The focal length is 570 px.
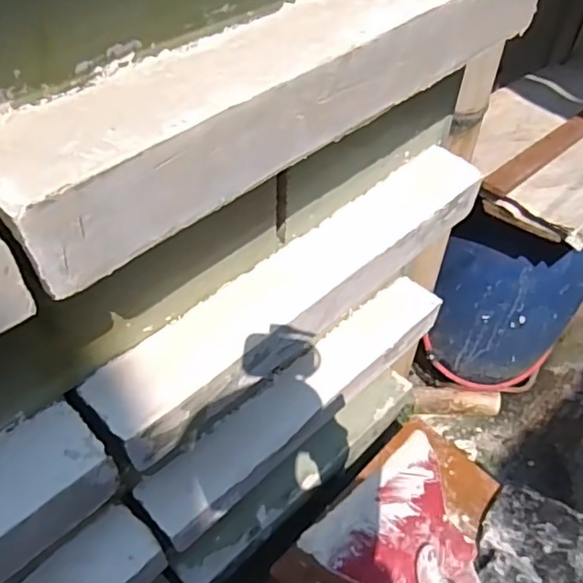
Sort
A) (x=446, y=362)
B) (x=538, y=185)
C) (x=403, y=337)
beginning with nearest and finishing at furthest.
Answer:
(x=403, y=337), (x=538, y=185), (x=446, y=362)

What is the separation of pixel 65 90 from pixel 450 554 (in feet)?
1.451

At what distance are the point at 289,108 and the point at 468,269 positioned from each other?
1.054 metres

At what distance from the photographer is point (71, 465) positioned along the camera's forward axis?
52.5 cm

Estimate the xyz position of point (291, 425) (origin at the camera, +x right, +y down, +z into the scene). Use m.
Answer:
(0.000, 0.207, 0.868)

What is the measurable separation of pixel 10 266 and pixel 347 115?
0.301 meters

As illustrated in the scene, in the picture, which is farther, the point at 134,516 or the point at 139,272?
the point at 134,516

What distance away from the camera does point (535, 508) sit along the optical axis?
107.4 cm

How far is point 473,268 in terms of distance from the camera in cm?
138.6

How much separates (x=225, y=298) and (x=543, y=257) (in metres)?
0.903

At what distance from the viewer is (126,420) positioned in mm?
557

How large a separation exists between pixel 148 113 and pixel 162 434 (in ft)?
1.079

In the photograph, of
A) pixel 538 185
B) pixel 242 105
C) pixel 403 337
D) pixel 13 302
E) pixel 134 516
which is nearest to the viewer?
pixel 13 302

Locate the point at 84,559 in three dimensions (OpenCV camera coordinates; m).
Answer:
(-0.266, 0.347, 0.730)

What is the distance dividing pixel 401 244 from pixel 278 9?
332 mm

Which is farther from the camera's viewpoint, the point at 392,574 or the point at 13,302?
the point at 392,574

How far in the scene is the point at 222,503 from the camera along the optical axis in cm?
81.3

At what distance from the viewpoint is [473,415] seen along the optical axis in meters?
1.748

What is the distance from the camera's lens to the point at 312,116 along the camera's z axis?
471 mm

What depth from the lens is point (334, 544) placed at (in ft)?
1.302

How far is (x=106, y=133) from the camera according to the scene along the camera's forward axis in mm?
377

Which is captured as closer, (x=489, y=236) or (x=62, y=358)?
(x=62, y=358)

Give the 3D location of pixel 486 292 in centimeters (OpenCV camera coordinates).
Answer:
(48.6, 0.5, 141.0)
